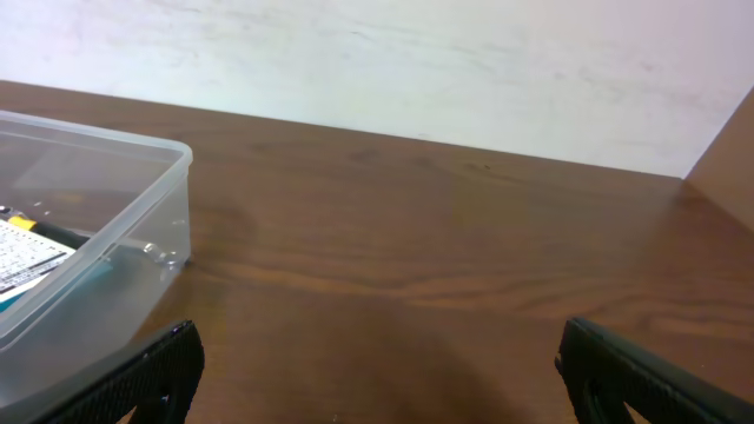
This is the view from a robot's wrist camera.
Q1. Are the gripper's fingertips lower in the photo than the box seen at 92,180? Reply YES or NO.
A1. YES

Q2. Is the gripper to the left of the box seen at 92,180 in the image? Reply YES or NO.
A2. NO

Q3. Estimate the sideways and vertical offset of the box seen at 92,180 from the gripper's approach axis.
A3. 22.5 centimetres left and 3.2 centimetres down

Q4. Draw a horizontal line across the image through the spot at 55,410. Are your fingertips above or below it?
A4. above

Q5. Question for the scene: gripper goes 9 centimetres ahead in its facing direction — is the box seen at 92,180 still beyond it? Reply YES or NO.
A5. YES

